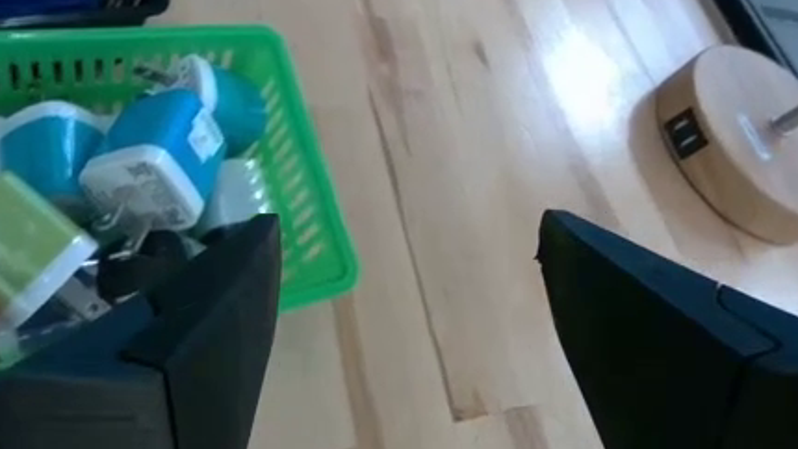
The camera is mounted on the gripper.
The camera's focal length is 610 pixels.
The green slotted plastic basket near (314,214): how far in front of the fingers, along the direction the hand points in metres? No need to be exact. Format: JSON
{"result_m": 0.10}
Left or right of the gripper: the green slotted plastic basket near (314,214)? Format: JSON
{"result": "left"}
